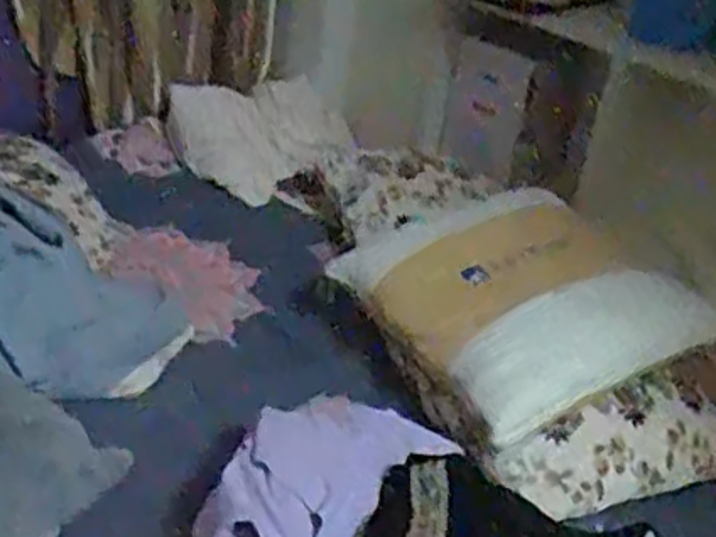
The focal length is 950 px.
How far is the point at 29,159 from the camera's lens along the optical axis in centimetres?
138.2

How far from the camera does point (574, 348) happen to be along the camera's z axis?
3.299 feet

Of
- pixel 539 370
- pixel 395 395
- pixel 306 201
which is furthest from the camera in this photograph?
pixel 306 201

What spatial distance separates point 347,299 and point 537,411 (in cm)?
34.0

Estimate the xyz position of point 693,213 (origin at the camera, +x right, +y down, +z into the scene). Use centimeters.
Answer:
(49.0, -8.0, 139.8)

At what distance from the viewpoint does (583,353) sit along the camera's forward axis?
100.7 centimetres

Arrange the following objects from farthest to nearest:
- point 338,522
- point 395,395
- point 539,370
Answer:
point 395,395
point 539,370
point 338,522

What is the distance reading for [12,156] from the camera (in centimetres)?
137.7

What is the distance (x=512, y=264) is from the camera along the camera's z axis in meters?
1.177

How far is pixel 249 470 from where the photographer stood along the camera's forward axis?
2.856 feet

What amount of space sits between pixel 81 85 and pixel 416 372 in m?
0.783

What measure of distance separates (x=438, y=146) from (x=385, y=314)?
2.073 ft

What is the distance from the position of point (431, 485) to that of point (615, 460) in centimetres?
24.6

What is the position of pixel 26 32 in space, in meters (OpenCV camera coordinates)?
(-0.488, -0.347, 1.394)

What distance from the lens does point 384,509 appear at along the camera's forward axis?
88.5 centimetres

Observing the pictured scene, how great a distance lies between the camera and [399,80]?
169.7 centimetres

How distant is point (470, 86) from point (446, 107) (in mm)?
63

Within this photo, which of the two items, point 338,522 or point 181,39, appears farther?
point 181,39

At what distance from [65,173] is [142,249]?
0.531 ft

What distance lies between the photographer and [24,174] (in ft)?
4.491

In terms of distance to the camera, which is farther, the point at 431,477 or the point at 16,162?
the point at 16,162

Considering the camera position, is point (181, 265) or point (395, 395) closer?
point (395, 395)

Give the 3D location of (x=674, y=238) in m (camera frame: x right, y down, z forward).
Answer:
(0.471, -0.044, 1.423)
